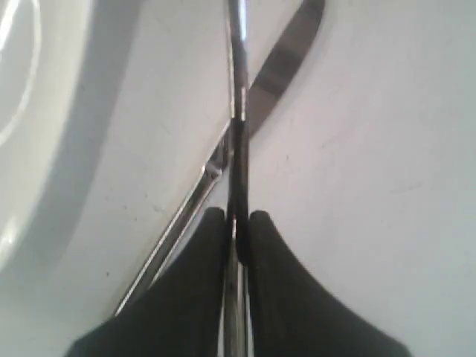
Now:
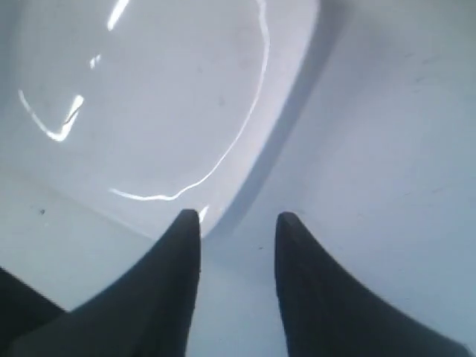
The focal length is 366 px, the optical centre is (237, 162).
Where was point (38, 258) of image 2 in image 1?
out of view
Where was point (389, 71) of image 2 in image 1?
out of view
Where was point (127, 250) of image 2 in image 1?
out of view
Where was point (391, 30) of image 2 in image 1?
out of view
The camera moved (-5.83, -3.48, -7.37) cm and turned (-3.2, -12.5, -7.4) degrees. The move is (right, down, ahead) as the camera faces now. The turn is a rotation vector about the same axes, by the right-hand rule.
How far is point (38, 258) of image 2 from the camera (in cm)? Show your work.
Match in image 1: out of view, so can't triangulate
Depth ≈ 32.2 cm
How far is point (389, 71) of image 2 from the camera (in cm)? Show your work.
Match in image 1: out of view, so can't triangulate
Depth ≈ 24.9 cm
